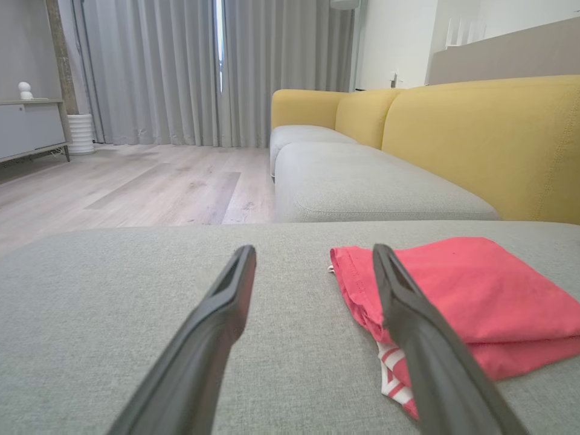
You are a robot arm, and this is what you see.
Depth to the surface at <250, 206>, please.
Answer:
1677 mm
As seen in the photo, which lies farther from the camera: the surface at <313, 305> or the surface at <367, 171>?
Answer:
The surface at <367, 171>
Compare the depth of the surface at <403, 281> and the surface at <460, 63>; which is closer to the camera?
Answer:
The surface at <403, 281>
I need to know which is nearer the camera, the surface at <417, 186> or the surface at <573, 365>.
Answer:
The surface at <573, 365>
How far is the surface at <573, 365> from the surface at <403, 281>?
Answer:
254 mm
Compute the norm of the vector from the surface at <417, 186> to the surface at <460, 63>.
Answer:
1079 mm
